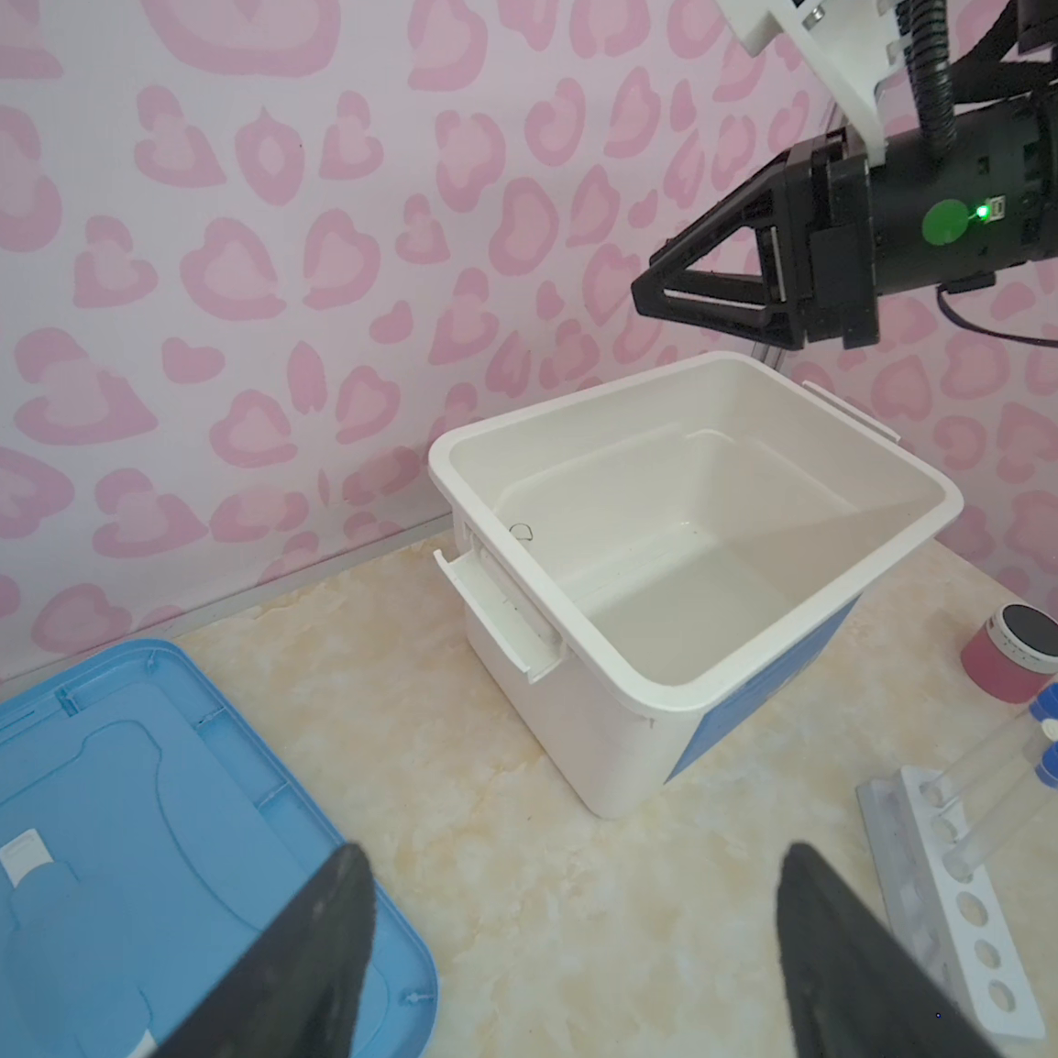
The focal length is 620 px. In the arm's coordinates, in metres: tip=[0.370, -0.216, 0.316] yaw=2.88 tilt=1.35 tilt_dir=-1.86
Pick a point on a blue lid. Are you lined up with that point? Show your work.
Blue lid: at (8, 907)
Where the gripper would land if lowered vertically: below the picture
Error right in the picture ≈ -0.264 m
Error up in the picture ≈ 0.098 m
Picture right, in the arm's axes = (cos(yaw), sin(yaw)) = (cos(2.88), sin(2.88)) = (-0.966, 0.259)
Picture up, in the arm's axes = (-sin(yaw), cos(yaw)) = (-0.259, -0.966)
Move = error right × picture right + error up × picture up = -0.264 × (-0.966, 0.259) + 0.098 × (-0.259, -0.966) = (0.230, -0.163) m
Goal = tip + move = (0.370, -0.216) + (0.230, -0.163) = (0.600, -0.379) m
Length of the move = √(0.230² + (-0.163)²) = 0.282 m
Lined up (within 0.02 m)? 0.282 ≥ 0.02, so no
